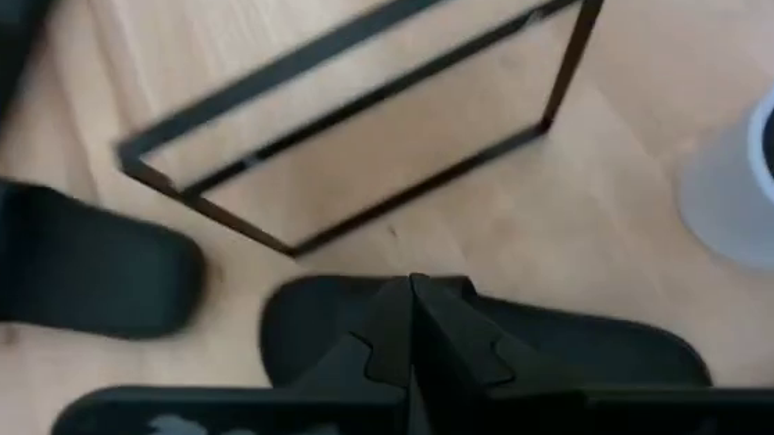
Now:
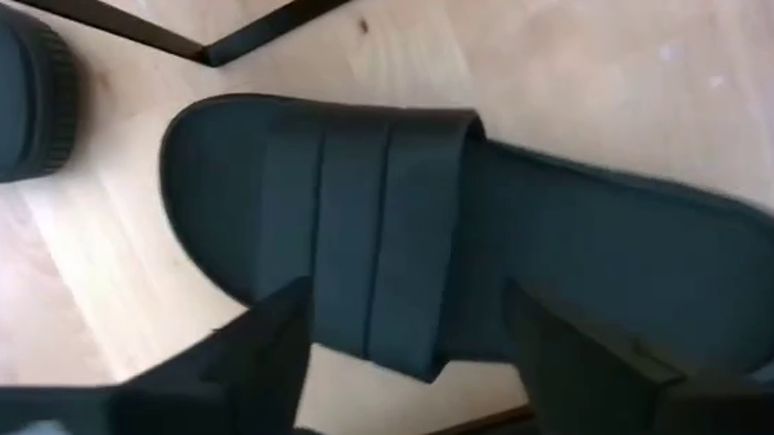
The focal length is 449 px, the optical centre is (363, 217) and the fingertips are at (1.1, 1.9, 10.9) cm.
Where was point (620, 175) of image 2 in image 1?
[570, 317]
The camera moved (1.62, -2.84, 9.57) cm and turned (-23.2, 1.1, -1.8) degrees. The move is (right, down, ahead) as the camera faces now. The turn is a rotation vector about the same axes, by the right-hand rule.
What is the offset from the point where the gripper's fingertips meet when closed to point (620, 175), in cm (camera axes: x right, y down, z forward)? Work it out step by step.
Same point in image 1: (570, 317)
Lens distortion: small
Without the rotation = (570, 317) rotated by (23.2, -1.1, 1.8) degrees = (557, 139)
Disparity in x = 557 - 620 = -63 px
Pixels from centre = 557 - 363 = 194 px
Depth = (focal length * move right - pixels from centre * move ahead) / disparity = (449 * 1.62 - 194 * 9.57) / (-63) = (727.38 - 1856.58) / (-63) = -1129.2 / (-63) = 17.9 cm
Right of the camera = (x - centre x) * depth / focal length = (620 - 363) * 17.9 / 449 = 10.2 cm
Down from the camera = (y - centre y) * depth / focal length = (175 - 217) * 17.9 / 449 = -1.7 cm
Offset = (right, down, depth) - fingertips = (10.2, -1.7, 17.9) - (1.1, 1.9, 10.9) = (9.1, -3.6, 7.0) cm
Between the fingers? no
